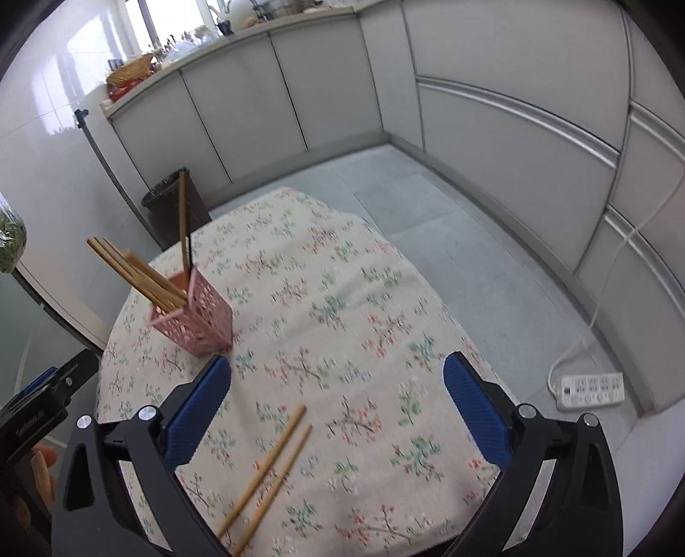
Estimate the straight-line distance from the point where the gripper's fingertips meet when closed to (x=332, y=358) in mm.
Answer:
170

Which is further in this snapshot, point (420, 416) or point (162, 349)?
point (162, 349)

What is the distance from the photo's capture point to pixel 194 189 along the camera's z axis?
98.1cm

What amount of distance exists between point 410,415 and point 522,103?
649 millimetres

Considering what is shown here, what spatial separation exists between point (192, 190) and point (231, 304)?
0.85 metres

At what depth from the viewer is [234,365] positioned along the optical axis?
31.4 centimetres

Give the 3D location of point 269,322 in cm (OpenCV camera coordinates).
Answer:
(-9.3, 5.2, 34.6)

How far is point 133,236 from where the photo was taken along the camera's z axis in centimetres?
82.5

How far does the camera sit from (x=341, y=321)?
0.32 m

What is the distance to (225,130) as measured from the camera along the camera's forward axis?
3.178 ft

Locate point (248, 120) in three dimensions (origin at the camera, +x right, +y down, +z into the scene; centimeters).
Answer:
(-40.0, -73.2, 97.4)

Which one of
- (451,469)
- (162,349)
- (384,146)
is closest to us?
(451,469)

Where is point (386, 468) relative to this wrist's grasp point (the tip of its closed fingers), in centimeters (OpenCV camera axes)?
(4.5, 13.7, 7.1)

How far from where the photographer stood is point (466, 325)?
0.55 m

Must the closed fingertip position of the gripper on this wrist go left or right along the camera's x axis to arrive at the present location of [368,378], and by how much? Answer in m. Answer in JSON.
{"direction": "right", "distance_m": 0.032}

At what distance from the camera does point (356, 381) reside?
26.8 centimetres

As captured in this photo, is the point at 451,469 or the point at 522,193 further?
the point at 522,193

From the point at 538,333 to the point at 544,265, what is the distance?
228 mm

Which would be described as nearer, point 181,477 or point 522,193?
point 181,477

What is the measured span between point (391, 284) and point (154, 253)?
3.575ft

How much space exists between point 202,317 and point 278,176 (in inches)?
43.84

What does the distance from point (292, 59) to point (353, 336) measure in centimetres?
116.9

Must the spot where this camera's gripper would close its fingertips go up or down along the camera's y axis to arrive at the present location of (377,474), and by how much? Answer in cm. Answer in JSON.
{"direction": "down", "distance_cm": 14.3}

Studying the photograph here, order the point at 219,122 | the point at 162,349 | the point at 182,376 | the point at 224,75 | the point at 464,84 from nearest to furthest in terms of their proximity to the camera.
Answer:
1. the point at 182,376
2. the point at 162,349
3. the point at 464,84
4. the point at 224,75
5. the point at 219,122

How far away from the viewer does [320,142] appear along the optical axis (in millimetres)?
1165

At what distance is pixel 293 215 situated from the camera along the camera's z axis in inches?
19.00

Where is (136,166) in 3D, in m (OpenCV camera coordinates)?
(-0.971, -0.564, 0.899)
